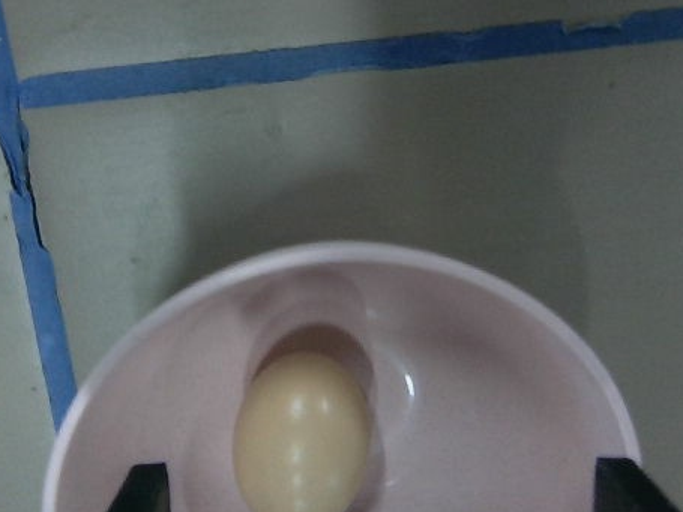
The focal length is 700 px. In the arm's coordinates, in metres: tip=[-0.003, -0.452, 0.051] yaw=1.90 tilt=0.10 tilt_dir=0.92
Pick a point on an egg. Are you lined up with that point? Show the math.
Egg: pixel (303, 427)
Spot straight below the gripper: (355, 386)
Offset right in the picture ≈ -0.015 m
Offset up in the picture ≈ -0.007 m
Picture right, in the arm's axes = (cos(yaw), sin(yaw)) = (cos(1.90), sin(1.90)) = (-0.323, 0.946)
Picture up, in the arm's axes = (-sin(yaw), cos(yaw)) = (-0.946, -0.323)
Move = offset right × picture right + offset up × picture up = -0.015 × (-0.323, 0.946) + (-0.007) × (-0.946, -0.323) = (0.011, -0.012) m
Goal = tip + move = (-0.003, -0.452) + (0.011, -0.012) = (0.008, -0.464) m
Length of the move = √(0.011² + (-0.012)²) = 0.016 m
Lined up (within 0.02 m)? 0.016 < 0.02, so yes
